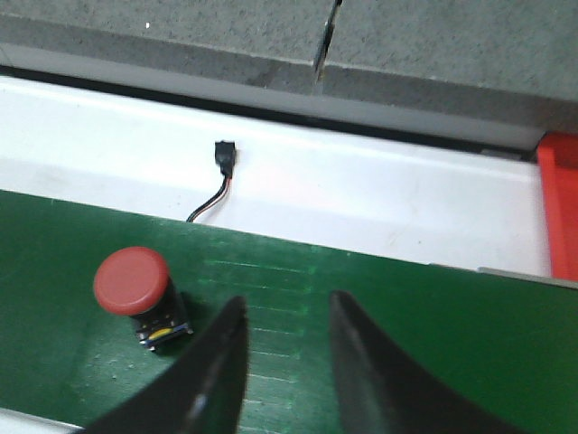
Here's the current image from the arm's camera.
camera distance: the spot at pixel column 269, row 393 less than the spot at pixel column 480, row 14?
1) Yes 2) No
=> 1
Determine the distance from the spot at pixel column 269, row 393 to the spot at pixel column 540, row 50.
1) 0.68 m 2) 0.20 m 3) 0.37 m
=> 3
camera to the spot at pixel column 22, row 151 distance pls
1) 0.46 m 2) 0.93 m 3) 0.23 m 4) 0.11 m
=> 1
